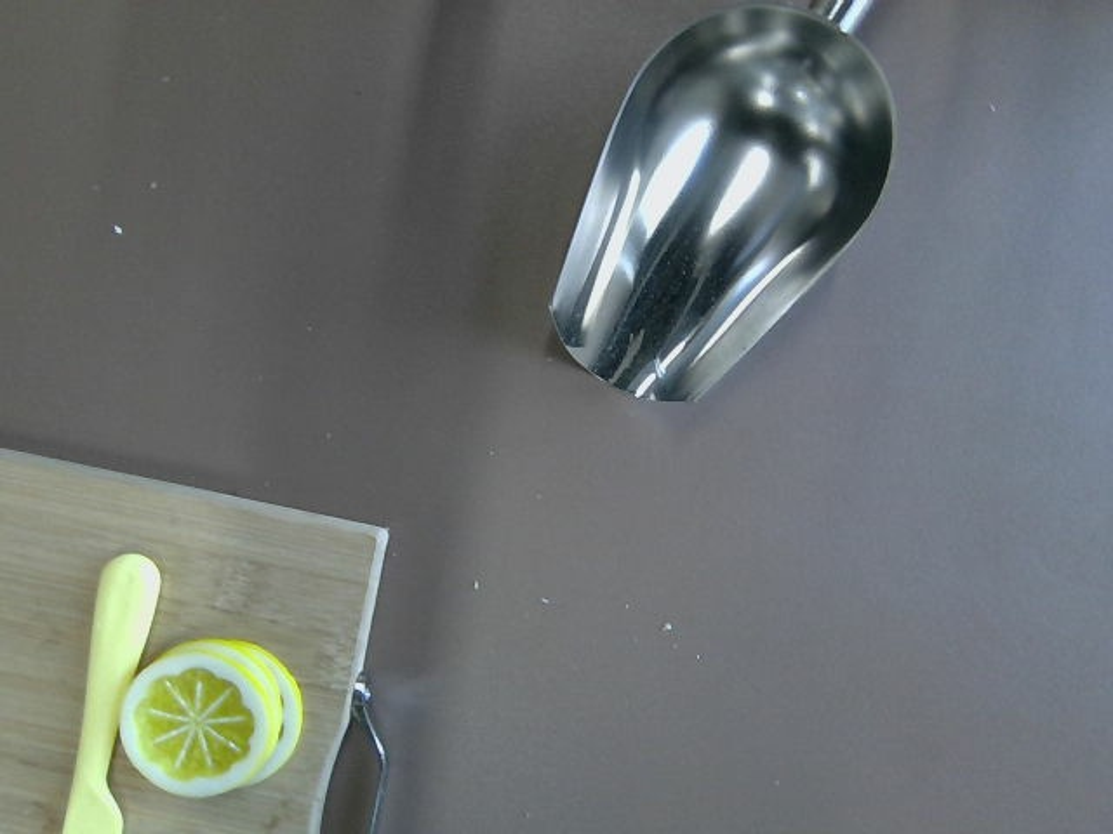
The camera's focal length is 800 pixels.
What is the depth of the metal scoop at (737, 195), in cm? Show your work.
Actual size ~ 9.5 cm
Edges: (608, 138), (848, 244)
Apparent size = sqrt((848 - 608)**2 + (244 - 138)**2) = 262 px
Depth = focal length * actual size / apparent size = 800 * 9.5 / 262 = 29.0 cm
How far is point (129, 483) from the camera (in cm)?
31.7
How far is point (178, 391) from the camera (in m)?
0.330
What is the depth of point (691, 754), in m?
0.335
